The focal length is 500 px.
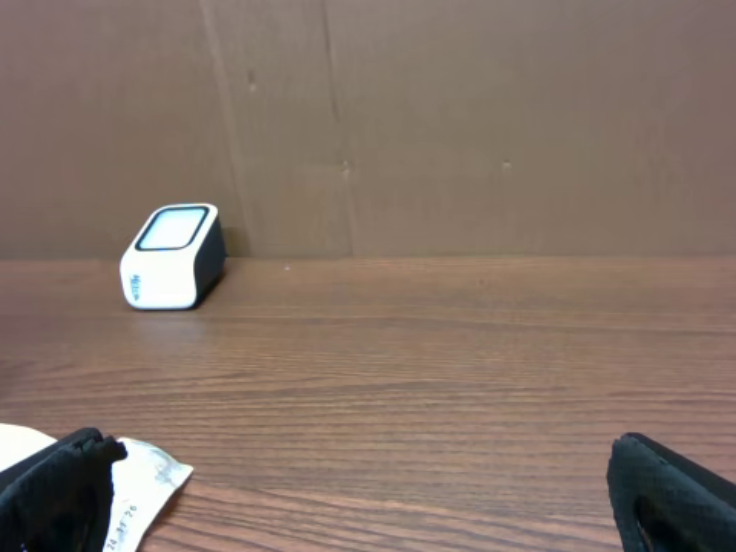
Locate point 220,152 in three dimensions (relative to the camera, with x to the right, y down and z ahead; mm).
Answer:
(-191, -160, 643)

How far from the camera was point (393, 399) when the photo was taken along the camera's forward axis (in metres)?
0.392

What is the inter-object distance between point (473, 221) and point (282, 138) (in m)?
0.257

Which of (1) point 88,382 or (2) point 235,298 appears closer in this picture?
(1) point 88,382

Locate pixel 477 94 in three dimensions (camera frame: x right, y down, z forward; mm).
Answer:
(122, -201, 547)

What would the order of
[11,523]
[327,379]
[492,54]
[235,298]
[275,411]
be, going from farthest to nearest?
[235,298] > [492,54] > [327,379] > [275,411] > [11,523]

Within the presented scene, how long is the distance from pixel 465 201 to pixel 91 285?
499 mm

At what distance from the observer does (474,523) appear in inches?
11.18

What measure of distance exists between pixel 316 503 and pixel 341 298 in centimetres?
27.6

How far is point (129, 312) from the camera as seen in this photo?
577 mm

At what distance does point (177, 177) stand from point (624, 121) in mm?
556

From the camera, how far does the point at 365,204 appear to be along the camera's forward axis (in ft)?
2.078

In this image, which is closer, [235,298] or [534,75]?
[534,75]

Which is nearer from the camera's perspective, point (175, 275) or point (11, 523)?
point (11, 523)

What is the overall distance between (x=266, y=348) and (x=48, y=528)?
1.319 feet

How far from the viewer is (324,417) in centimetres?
38.1

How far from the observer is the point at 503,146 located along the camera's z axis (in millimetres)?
567

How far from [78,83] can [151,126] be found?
0.109 metres

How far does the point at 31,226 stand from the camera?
774 mm

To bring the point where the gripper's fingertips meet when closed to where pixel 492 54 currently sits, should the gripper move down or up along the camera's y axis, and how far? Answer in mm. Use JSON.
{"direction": "up", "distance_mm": 271}

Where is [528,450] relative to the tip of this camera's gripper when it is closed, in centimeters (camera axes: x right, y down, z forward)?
(10.6, 8.2, 23.5)

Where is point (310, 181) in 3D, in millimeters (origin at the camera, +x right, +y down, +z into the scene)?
(-73, -120, 635)

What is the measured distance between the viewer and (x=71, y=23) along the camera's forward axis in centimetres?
61.0

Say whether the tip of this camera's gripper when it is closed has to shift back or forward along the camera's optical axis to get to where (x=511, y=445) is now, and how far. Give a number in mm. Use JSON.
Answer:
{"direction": "forward", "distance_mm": 241}

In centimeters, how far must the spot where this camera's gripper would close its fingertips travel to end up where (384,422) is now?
28.4

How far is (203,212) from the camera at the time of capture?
0.608 metres

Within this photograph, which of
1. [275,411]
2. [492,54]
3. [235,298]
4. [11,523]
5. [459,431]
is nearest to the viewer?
[11,523]
